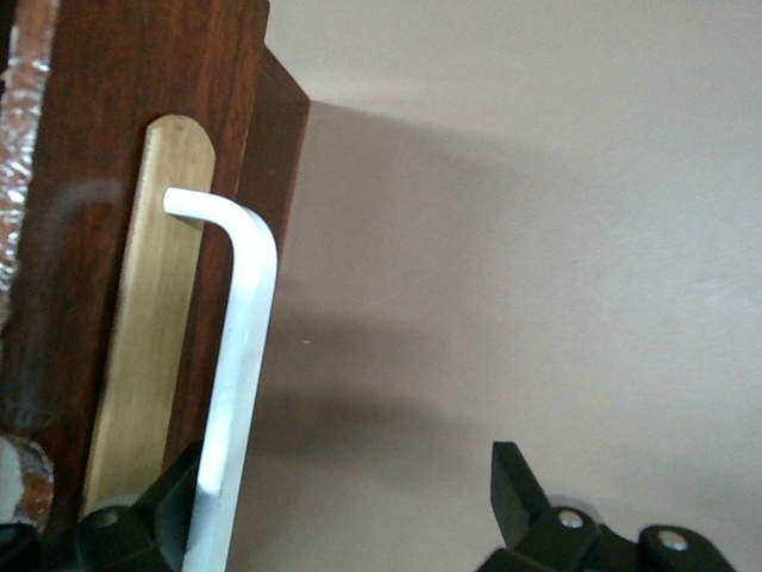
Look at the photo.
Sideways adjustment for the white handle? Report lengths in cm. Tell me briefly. I'd say 2.2 cm left.
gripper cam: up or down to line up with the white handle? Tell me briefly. It has to go up to point at the white handle.
